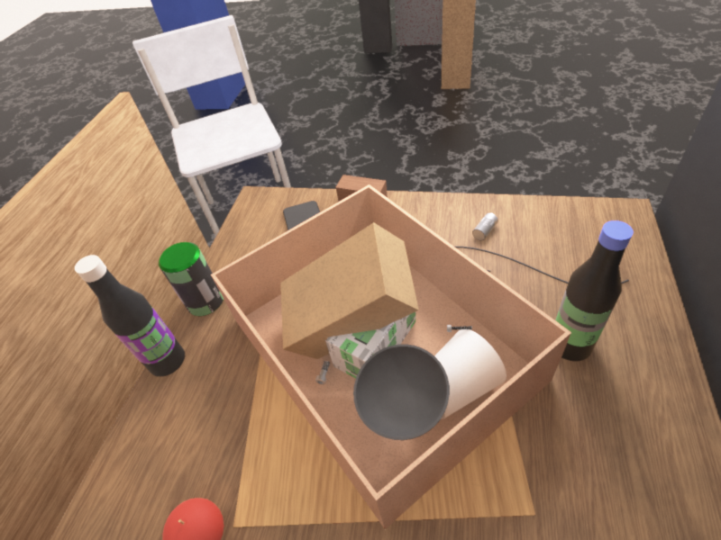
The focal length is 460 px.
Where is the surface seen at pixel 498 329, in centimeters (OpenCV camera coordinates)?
(20.4, 8.8, 68.2)

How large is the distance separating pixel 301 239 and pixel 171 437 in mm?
350

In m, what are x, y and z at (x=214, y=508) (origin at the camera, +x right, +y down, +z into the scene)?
(-0.172, 0.280, 0.544)

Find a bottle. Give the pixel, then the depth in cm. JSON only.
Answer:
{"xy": [132, 319], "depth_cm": 62.4}

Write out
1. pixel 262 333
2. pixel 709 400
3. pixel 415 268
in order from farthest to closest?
pixel 415 268 > pixel 262 333 > pixel 709 400

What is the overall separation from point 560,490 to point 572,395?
12.9 cm

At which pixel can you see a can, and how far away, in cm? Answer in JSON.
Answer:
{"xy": [190, 278], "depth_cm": 72.3}

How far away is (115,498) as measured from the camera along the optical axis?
607 mm

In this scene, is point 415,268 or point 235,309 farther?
point 415,268

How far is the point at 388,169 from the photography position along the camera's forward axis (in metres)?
2.517

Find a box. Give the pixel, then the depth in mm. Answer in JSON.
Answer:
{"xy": [347, 292], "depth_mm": 612}

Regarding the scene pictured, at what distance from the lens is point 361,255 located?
24.30 inches

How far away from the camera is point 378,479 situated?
0.582m

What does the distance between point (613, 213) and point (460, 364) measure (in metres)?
0.479

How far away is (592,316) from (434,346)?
223 mm

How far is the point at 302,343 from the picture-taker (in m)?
0.652

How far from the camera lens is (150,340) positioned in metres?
0.662

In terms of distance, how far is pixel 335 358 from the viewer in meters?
0.668

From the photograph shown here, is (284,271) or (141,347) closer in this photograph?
(141,347)

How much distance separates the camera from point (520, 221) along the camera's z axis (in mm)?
857
